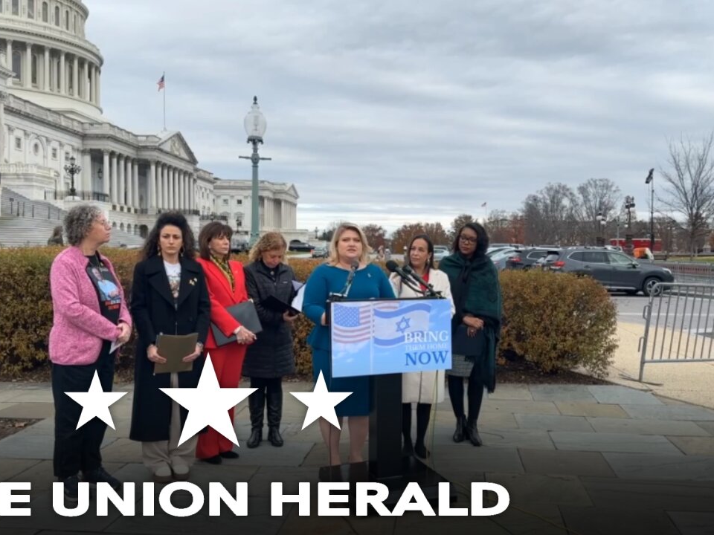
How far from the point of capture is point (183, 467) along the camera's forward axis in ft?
18.5

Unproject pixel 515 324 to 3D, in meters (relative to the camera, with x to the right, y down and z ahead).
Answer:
(2.01, 0.72, 9.22)

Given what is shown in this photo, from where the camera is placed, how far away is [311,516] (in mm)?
4791

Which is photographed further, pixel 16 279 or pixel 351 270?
pixel 16 279

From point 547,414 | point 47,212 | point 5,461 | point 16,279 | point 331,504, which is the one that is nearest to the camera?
point 331,504

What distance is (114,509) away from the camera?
5014mm

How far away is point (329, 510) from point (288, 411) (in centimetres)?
306

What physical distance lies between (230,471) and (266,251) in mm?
1904

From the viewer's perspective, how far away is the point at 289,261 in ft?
36.5

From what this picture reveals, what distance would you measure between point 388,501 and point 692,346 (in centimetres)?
876

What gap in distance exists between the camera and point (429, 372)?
6.08 metres

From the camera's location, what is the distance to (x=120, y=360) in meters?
9.96

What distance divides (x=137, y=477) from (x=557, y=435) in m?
3.73

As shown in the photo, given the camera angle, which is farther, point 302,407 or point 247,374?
point 302,407

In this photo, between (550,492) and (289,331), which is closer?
(550,492)

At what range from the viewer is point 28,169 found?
63.4 meters

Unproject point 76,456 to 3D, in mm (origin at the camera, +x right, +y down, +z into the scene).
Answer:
(-2008, 1355, 5282)

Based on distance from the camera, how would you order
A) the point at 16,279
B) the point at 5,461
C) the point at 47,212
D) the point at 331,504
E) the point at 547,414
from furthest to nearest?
the point at 47,212 > the point at 16,279 > the point at 547,414 > the point at 5,461 > the point at 331,504

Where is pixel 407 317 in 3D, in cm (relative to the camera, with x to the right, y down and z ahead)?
(33, 33, 480)

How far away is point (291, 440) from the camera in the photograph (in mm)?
6738

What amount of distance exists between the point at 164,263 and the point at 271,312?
3.75ft

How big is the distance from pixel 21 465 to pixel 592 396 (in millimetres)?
6021

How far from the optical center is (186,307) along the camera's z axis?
5594mm
